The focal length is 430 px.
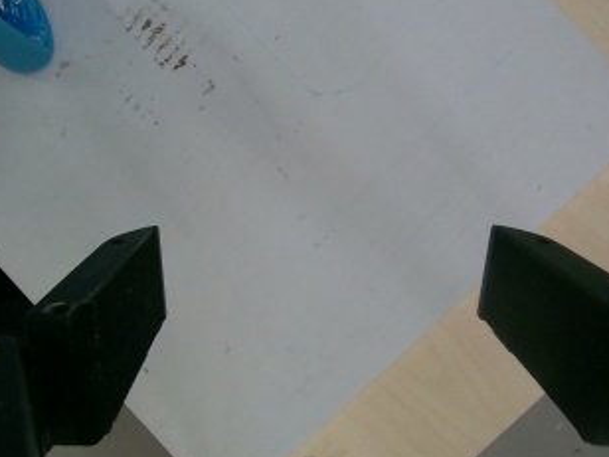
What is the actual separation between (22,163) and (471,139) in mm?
389

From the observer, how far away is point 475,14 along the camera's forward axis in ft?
1.215

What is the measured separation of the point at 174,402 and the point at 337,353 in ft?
0.482

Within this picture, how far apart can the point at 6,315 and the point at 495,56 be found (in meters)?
0.597

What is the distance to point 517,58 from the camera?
371 millimetres

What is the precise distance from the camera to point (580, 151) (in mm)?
373

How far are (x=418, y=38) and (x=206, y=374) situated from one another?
340 millimetres

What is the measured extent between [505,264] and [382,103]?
0.973ft

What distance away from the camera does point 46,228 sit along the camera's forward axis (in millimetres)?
363

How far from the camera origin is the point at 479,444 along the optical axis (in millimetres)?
372

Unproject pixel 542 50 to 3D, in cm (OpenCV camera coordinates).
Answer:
(20.1, -15.1, 37.2)

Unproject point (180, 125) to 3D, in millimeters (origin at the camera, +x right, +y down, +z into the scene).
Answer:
(-107, -89, 365)

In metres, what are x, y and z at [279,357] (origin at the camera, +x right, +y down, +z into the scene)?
(-0.022, 0.110, 0.368)

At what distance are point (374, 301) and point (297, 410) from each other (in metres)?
0.115

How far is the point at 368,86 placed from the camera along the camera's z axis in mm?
368

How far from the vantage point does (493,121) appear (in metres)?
0.371

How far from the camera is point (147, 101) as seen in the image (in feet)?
1.194

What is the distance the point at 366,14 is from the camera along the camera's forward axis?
0.368 metres
